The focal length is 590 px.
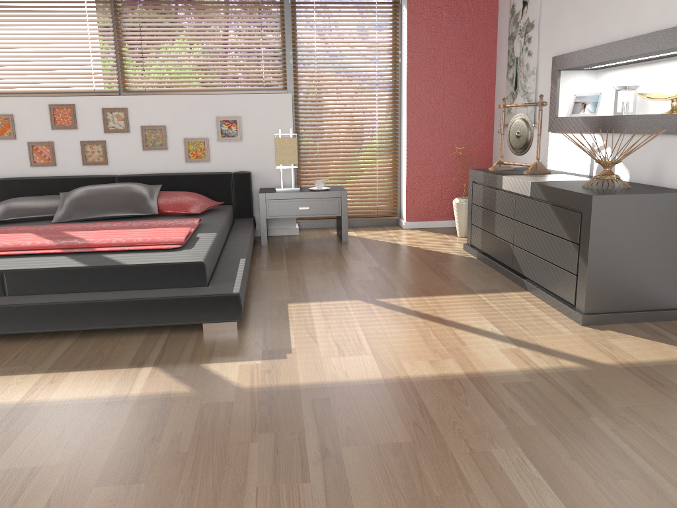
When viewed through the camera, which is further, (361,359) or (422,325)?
(422,325)

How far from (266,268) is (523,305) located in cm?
171

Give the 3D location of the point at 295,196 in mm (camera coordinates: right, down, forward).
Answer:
(-338, -453, 4642)

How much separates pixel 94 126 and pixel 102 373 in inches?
122

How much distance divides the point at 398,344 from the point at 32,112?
12.5 ft

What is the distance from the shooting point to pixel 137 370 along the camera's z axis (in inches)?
91.8

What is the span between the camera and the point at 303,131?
5.26 metres

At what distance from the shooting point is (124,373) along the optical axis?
230 centimetres

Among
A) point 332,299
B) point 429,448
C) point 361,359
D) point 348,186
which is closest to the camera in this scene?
point 429,448

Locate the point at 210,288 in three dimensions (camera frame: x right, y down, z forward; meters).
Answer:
(-0.61, 0.16, 2.79)

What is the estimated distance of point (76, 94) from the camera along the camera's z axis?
4.96m

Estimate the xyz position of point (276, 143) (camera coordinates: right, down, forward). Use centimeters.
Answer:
(-50, -88, 468)

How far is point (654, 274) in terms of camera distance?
2744 mm

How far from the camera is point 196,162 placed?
4.93m

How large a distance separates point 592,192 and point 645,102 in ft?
3.83

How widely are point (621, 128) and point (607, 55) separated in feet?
1.51

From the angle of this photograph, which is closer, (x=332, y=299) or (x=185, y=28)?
(x=332, y=299)

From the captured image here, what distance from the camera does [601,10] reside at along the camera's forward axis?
3.48 meters

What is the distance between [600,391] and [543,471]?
602 mm

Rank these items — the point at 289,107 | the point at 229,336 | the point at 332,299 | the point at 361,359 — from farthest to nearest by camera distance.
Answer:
the point at 289,107 > the point at 332,299 > the point at 229,336 > the point at 361,359

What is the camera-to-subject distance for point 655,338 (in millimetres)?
2555

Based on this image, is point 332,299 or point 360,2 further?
point 360,2

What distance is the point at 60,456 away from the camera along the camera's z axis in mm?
1722
